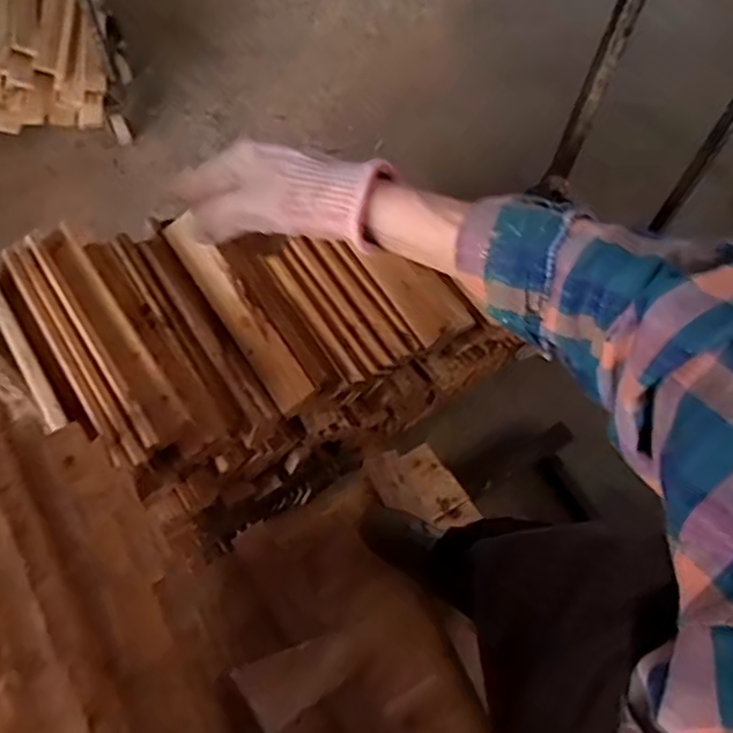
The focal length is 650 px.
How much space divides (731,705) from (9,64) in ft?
8.59

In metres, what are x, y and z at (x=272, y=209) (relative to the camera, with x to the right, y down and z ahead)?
(-0.061, -0.101, 0.420)

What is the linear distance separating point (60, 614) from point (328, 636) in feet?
2.70

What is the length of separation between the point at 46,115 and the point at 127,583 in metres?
2.12

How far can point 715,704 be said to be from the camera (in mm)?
207

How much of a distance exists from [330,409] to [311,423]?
2.12 inches

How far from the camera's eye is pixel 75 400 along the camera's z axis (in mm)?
1048

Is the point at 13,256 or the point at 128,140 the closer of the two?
the point at 13,256

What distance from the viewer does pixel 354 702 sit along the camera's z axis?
3.547 ft

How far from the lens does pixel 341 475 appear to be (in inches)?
64.53

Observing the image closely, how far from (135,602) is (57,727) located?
7.95 inches

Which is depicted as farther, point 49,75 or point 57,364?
point 49,75

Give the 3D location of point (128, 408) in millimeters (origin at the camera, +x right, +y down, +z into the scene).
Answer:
(-381, 68, 1047)

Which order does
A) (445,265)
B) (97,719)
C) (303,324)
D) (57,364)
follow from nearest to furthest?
(97,719), (445,265), (57,364), (303,324)

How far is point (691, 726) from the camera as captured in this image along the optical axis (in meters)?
0.21

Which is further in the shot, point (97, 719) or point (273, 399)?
point (273, 399)

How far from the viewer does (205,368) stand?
1.19m

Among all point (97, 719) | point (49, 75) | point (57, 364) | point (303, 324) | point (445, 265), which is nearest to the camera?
point (97, 719)

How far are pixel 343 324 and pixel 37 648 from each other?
0.99 m

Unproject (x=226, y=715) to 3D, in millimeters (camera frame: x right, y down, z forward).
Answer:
(-128, 319, 597)

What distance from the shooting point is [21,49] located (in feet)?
7.18

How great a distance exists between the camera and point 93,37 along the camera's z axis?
2.14 metres

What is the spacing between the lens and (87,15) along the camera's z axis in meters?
2.05
